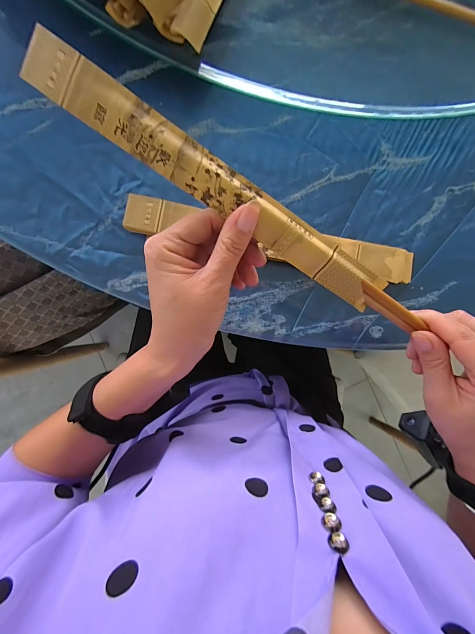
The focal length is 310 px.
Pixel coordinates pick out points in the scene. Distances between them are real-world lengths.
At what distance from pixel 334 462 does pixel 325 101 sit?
31.5 cm

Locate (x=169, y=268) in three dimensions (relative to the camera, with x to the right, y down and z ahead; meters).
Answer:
(-0.045, -0.032, 0.201)

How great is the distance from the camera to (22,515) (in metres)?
0.23

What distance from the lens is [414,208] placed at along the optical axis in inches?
12.58

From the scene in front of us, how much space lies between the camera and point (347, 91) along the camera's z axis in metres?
0.28

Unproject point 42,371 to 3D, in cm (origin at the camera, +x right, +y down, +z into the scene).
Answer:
(-61.9, 17.2, 96.9)

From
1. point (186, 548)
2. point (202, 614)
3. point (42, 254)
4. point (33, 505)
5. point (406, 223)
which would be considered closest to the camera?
point (202, 614)

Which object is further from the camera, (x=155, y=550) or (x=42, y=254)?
(x=42, y=254)

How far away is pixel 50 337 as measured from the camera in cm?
54.7

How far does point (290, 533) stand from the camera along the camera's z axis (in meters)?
0.19

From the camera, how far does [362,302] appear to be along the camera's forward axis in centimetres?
22.0

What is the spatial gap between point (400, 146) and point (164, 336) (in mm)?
313

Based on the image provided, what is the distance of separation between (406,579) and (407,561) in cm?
1.7

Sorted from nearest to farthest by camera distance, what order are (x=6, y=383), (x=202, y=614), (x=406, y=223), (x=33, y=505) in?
(x=202, y=614)
(x=33, y=505)
(x=406, y=223)
(x=6, y=383)

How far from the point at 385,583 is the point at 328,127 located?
0.37 m

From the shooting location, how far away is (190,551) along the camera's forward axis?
165mm

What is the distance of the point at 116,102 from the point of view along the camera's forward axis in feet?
0.59

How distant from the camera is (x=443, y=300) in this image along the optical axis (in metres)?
0.32

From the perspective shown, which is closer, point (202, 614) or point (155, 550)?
point (202, 614)

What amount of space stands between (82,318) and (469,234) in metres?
0.61

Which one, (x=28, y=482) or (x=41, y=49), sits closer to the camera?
(x=41, y=49)

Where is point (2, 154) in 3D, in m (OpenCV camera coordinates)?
(-0.216, -0.148, 0.280)

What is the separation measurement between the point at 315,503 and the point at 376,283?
0.16 metres
